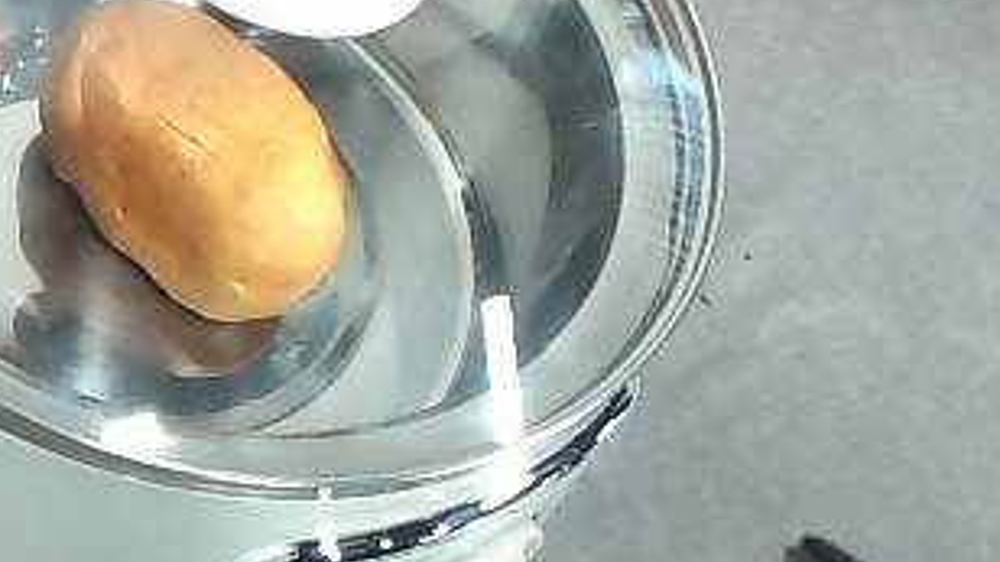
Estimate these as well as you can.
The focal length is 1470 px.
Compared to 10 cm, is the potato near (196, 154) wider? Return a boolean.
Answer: false
